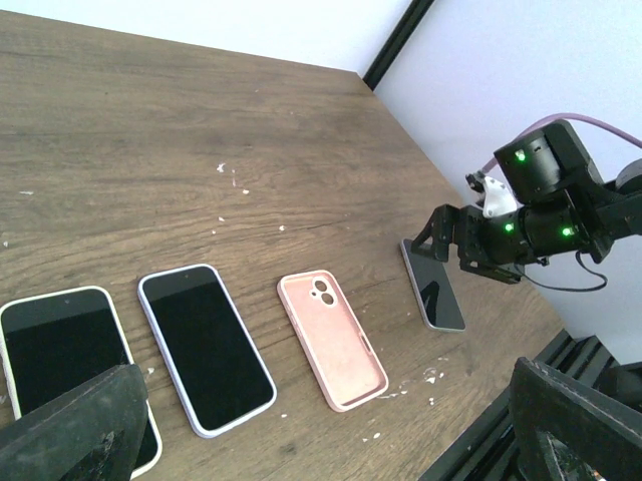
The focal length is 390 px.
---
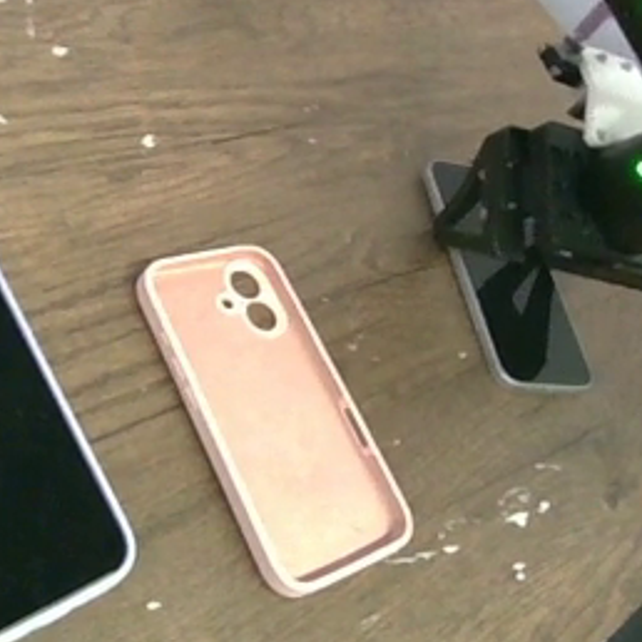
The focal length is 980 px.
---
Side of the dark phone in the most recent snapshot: right.
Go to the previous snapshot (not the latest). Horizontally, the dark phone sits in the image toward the right.
